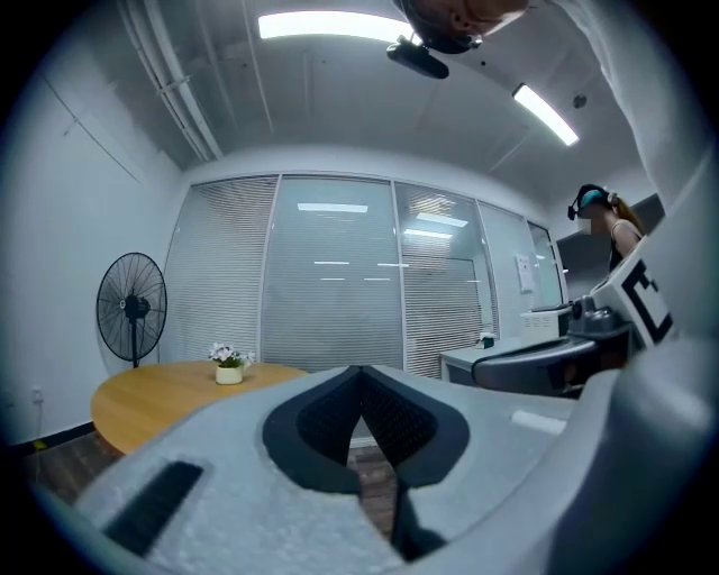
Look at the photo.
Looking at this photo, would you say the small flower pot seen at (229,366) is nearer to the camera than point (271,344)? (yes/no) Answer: Yes.
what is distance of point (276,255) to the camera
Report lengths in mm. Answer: 1233 mm.
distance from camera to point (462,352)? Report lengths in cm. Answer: 119.3 cm.
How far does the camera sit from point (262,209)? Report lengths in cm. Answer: 128.1 cm.
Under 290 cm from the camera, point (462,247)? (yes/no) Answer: Yes.
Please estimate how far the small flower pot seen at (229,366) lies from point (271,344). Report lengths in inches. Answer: 19.7 in.
